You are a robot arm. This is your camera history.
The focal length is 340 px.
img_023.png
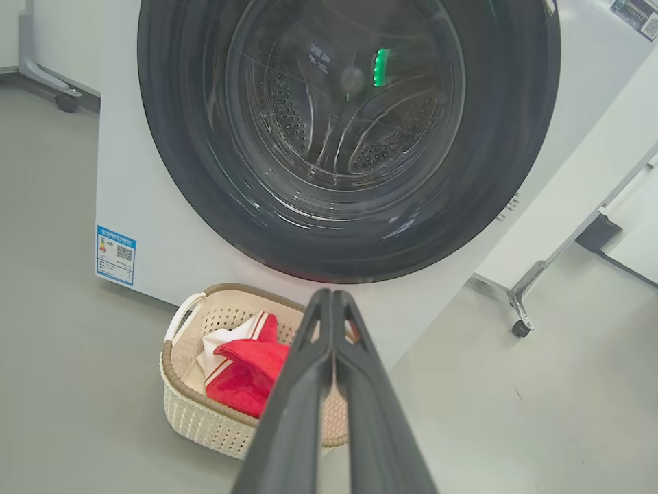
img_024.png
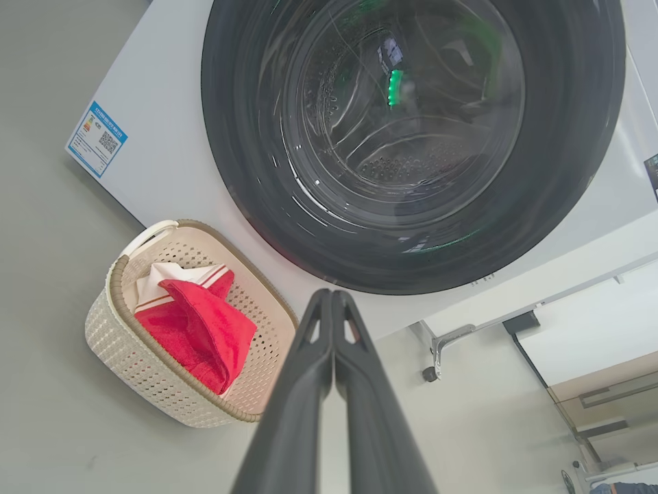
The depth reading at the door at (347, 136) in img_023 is eighteen inches.
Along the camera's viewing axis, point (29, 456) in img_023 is thirteen inches out.
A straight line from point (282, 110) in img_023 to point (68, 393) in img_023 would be eighteen inches long.
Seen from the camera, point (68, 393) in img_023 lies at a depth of sixteen inches.
